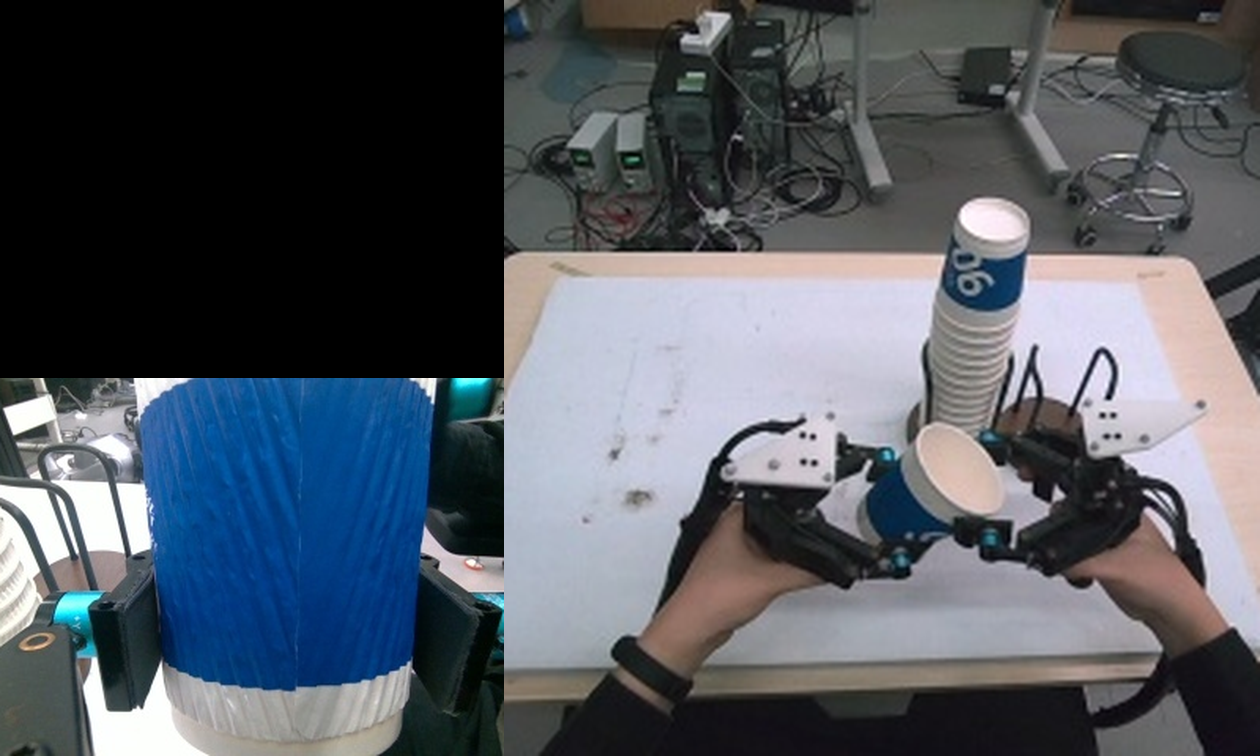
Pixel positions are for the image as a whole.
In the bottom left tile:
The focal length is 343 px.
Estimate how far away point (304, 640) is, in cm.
6.5
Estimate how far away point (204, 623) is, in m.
0.071
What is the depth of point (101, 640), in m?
0.072
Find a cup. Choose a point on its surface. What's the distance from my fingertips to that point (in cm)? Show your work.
Where the fingertips would meet: at (276, 589), depth: about 11.4 cm
Cup: at (287, 553), depth: about 6.1 cm
Ahead = object depth - fingertip depth = 6.1 - 11.4 = -5.3 cm
Right of the fingertips: about -0.2 cm
Down from the fingertips: about -1.0 cm
Distance = sqrt(ahead^2 + right^2 + down^2) = sqrt((-5.3)^2 + (-0.2)^2 + (-1.0)^2) = 5.4 cm
